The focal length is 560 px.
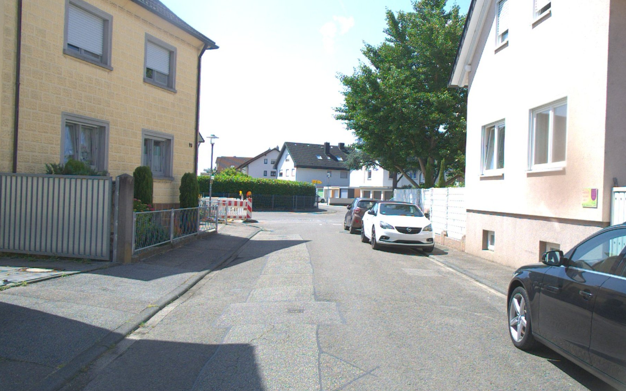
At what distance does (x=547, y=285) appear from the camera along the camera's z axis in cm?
540

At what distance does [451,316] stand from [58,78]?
11.3 meters

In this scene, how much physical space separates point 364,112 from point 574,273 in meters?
21.2

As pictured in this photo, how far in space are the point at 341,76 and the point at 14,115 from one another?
15.4 metres

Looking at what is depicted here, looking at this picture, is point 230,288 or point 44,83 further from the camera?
point 44,83

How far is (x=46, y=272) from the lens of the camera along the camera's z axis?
31.9ft

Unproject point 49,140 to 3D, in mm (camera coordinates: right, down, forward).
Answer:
(-6420, -1275, 13784)

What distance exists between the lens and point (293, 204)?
159ft

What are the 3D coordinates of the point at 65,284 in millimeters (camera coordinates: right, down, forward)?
(-3803, 1310, 8708)

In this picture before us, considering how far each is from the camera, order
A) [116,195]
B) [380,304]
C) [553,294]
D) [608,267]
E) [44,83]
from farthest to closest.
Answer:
[44,83], [116,195], [380,304], [553,294], [608,267]

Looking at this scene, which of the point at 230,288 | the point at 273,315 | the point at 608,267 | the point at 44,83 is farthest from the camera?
the point at 44,83

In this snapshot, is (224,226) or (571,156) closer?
(571,156)

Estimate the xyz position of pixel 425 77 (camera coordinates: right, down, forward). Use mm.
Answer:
(5164, -5145, 25706)

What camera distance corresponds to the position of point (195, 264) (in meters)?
12.2

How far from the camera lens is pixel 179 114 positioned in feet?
64.5

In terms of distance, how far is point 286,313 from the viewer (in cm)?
726

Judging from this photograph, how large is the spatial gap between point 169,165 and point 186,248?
525cm

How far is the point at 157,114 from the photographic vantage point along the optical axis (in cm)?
1832

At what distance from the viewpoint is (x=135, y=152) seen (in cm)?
1720

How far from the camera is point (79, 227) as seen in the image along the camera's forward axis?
37.5ft

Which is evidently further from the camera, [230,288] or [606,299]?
[230,288]

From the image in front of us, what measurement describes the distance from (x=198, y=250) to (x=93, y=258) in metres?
3.67

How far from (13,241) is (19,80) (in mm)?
3513
